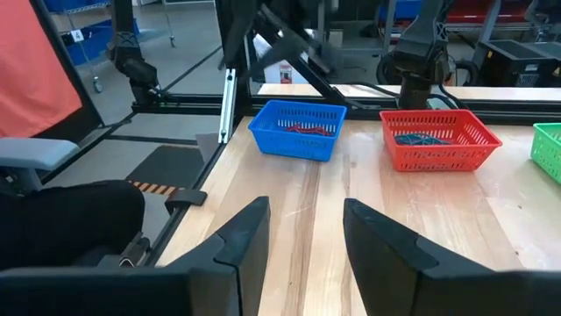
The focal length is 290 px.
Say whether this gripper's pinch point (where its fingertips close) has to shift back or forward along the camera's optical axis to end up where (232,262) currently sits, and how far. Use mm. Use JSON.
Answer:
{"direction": "back", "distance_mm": 50}

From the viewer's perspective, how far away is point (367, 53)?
9.690 feet

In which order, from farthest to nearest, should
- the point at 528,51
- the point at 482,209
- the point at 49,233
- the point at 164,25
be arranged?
1. the point at 164,25
2. the point at 528,51
3. the point at 49,233
4. the point at 482,209

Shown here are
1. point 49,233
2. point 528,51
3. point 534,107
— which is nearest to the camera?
point 534,107

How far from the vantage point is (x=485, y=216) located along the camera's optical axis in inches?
14.55

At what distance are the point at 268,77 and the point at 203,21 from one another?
3768mm

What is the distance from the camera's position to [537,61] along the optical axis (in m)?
1.689

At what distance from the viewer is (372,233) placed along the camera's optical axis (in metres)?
0.079

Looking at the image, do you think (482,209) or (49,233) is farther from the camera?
(49,233)

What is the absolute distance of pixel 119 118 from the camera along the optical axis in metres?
2.451

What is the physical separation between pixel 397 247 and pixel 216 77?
3.166 m

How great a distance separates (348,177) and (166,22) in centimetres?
533.5

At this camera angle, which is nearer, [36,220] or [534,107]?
[534,107]

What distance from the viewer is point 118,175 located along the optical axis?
182.7cm

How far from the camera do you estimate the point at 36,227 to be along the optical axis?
60.4 centimetres

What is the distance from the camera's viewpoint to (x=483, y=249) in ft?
1.086

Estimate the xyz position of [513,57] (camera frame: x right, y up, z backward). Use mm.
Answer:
(1440, 630, -1746)

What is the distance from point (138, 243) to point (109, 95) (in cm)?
309.2

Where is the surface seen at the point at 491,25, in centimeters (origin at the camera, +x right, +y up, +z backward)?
(201.2, 128.3, -269.3)

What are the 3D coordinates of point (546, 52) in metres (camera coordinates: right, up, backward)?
(1.679, 0.676, -1.785)

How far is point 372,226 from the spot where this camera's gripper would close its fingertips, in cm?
3.3

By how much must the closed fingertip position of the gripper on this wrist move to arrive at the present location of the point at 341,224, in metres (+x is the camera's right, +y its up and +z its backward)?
(0.069, -0.068, -0.266)

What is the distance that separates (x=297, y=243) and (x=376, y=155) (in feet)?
0.747

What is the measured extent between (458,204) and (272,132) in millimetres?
293

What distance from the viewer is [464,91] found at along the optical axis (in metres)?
0.658

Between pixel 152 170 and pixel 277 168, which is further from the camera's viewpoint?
pixel 152 170

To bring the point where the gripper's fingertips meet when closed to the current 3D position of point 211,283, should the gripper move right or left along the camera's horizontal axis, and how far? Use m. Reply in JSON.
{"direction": "left", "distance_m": 0.021}
